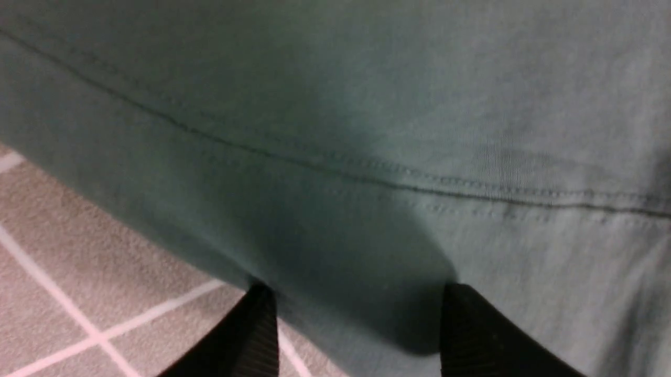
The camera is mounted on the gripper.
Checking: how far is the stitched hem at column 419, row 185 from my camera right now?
approx. 113 mm
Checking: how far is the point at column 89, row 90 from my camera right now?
approx. 98 mm
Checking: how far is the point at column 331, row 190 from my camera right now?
approx. 110 mm
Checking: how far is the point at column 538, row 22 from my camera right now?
approx. 101 mm
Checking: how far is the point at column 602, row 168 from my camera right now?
approx. 120 mm
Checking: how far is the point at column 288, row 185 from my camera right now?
approx. 109 mm
